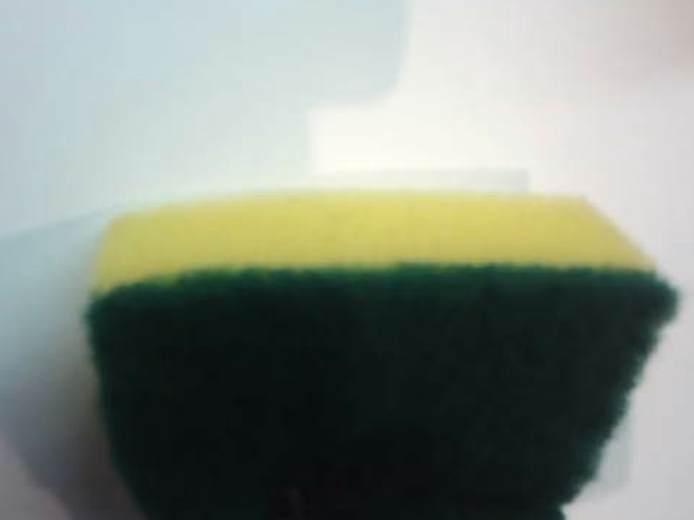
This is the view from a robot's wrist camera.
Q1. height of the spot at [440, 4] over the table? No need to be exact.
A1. 0in

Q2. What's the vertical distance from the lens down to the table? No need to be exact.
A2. 4in

